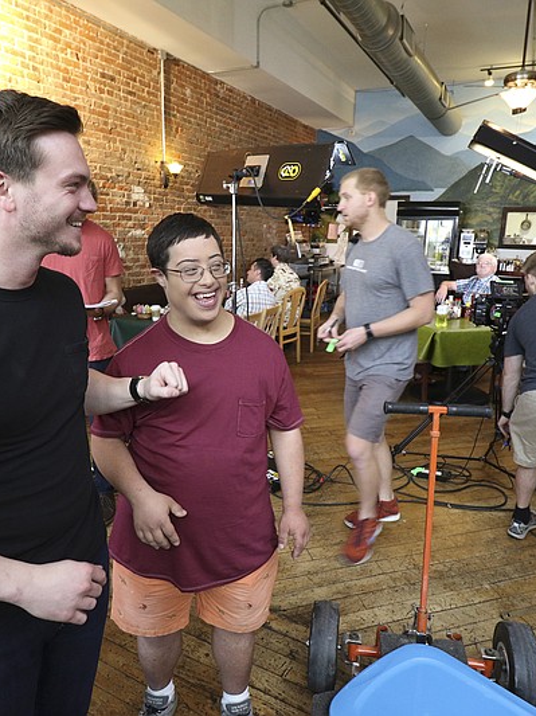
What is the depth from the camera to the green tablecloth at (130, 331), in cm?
416.8
